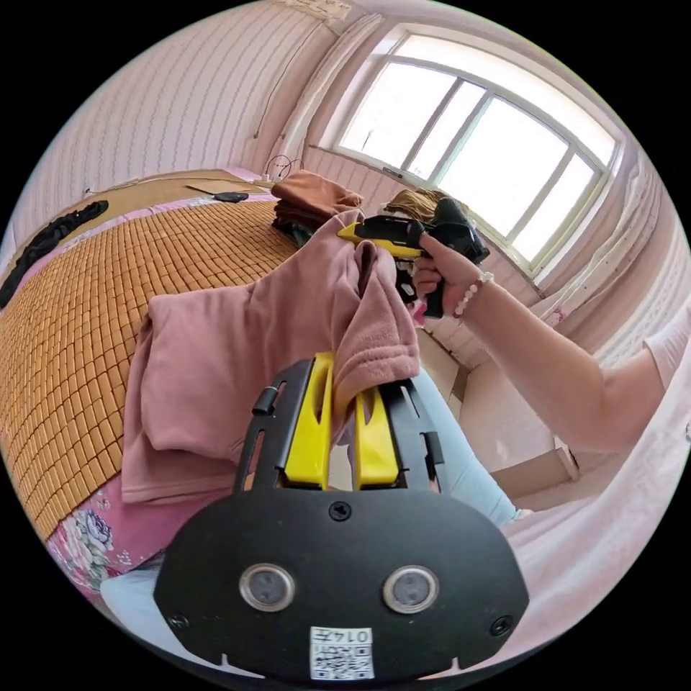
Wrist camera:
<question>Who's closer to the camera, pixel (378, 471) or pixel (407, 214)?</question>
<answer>Pixel (378, 471).</answer>
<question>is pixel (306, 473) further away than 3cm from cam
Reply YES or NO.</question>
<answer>YES.</answer>
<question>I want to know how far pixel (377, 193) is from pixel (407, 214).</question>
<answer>129.7cm.</answer>
